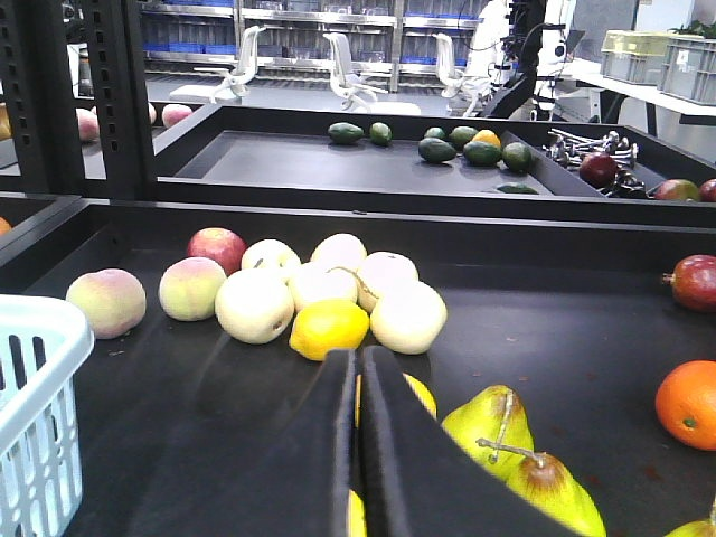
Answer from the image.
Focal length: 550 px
Determine whether the surface at (x=59, y=262) is positioned at a distance of less than 0.3 m from the camera. (yes/no) no
What's the camera's distance to the surface at (x=252, y=131)? No need to be exact. Roughly 1.56 m.
Depth-wise, the surface at (x=389, y=131) or the surface at (x=543, y=373): which comes first? I'd say the surface at (x=543, y=373).
What's the distance from my viewpoint to the surface at (x=122, y=94)? No need to be exact. 0.79 m from the camera.
Can you measure the surface at (x=389, y=131) to the surface at (x=543, y=373)? No need to be exact. Best guess: 1.02 m.
Is the surface at (x=699, y=189) farther from the camera than the surface at (x=167, y=332), or is it the other way around? That would be the surface at (x=699, y=189).
If you stretched a string from the surface at (x=122, y=94) straight to the surface at (x=59, y=262), how long would it be? No need to be exact. The distance is about 0.25 m.
